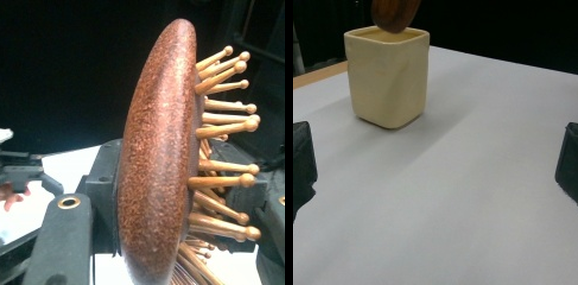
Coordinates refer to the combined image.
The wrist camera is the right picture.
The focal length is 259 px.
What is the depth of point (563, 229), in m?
0.216
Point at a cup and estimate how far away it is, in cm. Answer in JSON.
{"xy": [386, 75], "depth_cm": 28.7}
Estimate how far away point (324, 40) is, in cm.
186.0
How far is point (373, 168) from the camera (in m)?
0.272
